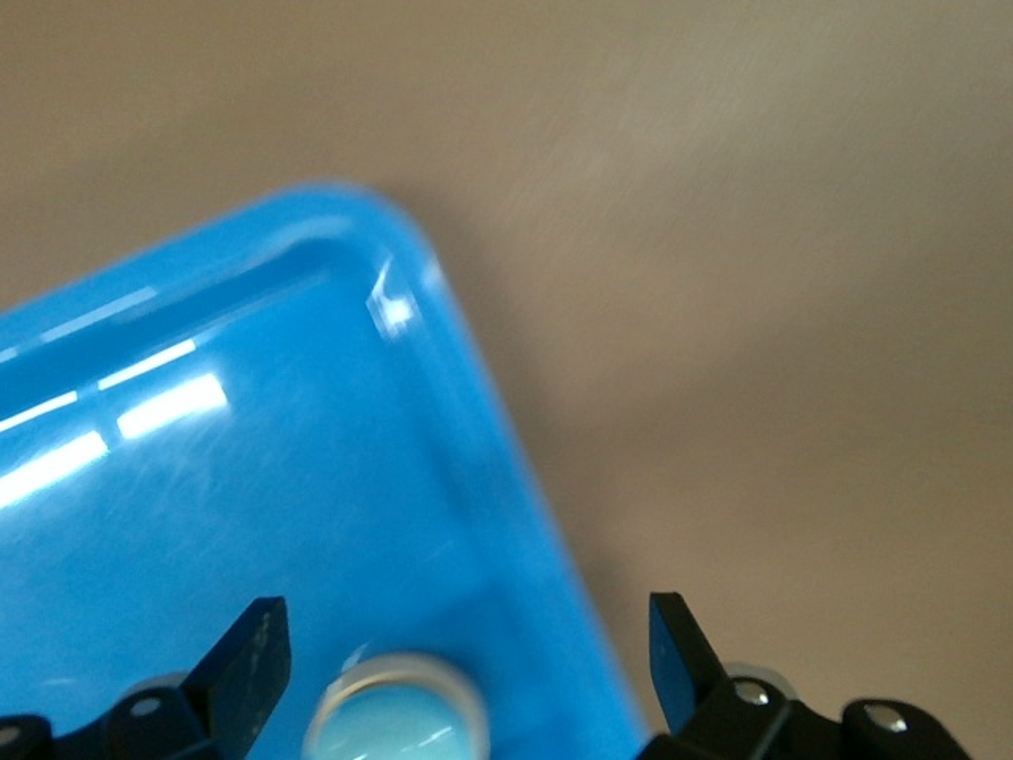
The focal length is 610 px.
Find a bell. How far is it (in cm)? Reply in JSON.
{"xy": [394, 714], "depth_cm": 21.4}
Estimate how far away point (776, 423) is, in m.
0.231
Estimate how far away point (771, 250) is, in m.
0.223
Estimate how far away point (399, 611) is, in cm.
22.7
